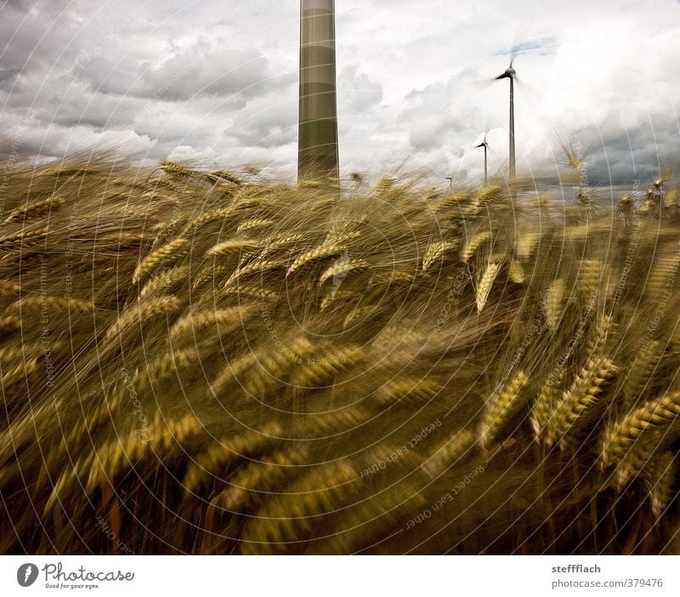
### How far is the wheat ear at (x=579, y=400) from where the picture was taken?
About 0.384 m.

